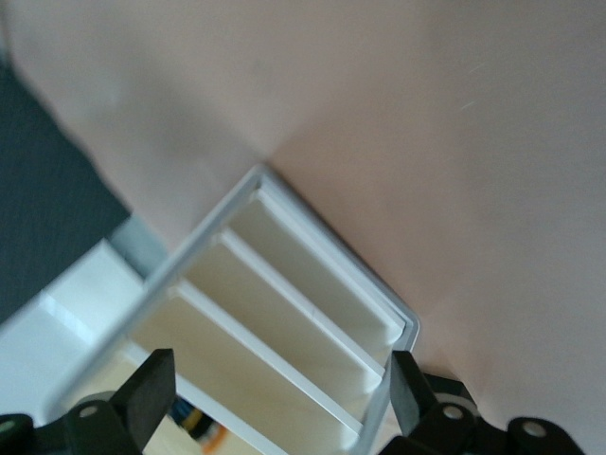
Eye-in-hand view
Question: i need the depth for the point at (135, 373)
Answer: about 5.1 in

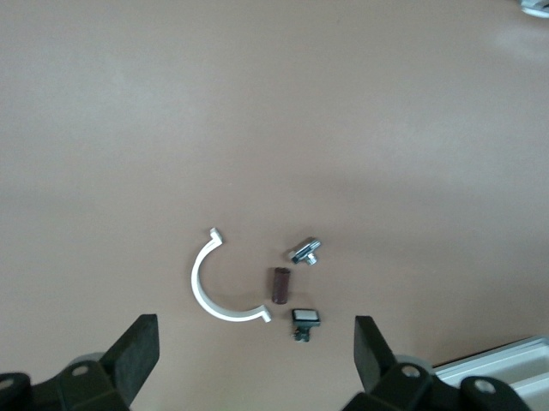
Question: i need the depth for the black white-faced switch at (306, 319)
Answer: about 24.0 in

